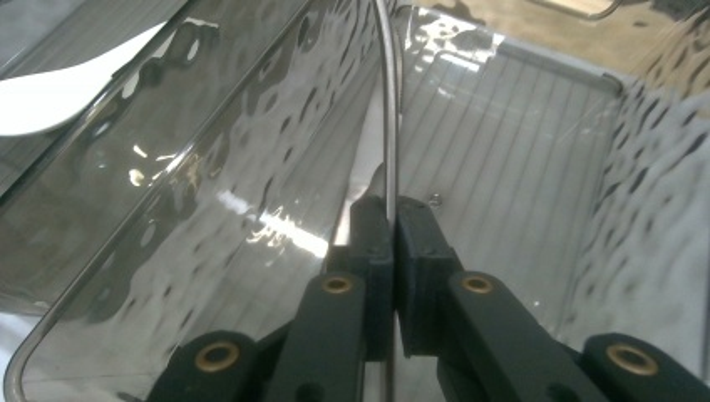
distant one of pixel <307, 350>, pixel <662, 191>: pixel <662, 191>
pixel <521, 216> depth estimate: 18 centimeters
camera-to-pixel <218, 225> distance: 15 centimeters
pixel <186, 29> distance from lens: 14 centimeters
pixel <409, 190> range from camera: 19 centimeters
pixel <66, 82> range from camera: 20 centimeters
